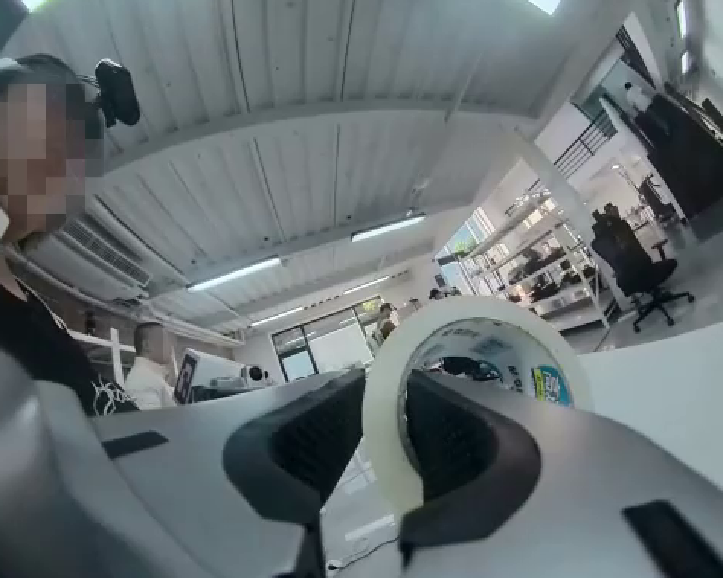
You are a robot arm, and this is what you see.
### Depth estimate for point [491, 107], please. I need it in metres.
1.84

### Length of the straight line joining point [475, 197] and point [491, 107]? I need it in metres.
2.08

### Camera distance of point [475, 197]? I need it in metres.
3.77

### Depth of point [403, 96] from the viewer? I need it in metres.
1.57

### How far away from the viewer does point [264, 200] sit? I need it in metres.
2.25

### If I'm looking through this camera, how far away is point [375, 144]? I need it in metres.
2.04

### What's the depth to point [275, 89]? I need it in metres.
1.22

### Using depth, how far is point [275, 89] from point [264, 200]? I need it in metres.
1.19

